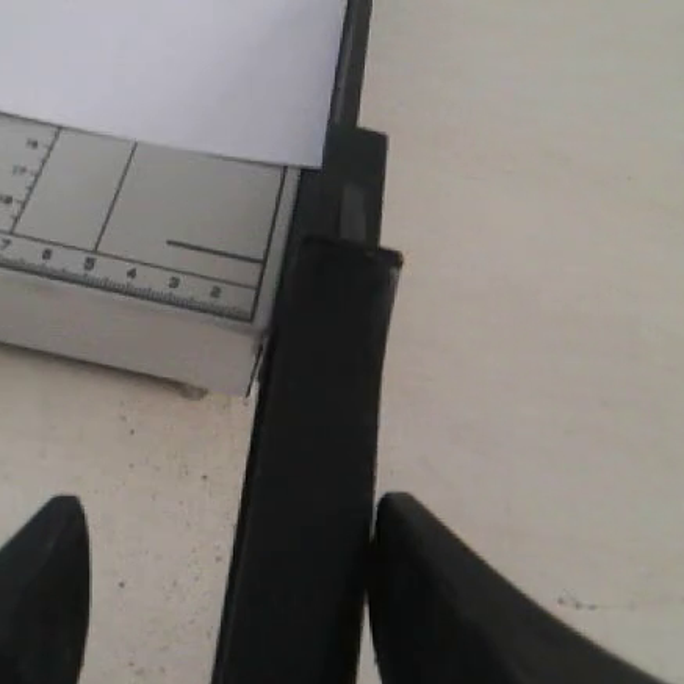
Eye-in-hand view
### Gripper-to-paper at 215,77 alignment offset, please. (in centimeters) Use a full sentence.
The move is 0.4 centimetres to the left and 6.6 centimetres up.

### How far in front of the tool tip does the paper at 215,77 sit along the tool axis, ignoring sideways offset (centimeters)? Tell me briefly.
Roughly 13.2 centimetres ahead of the tips.

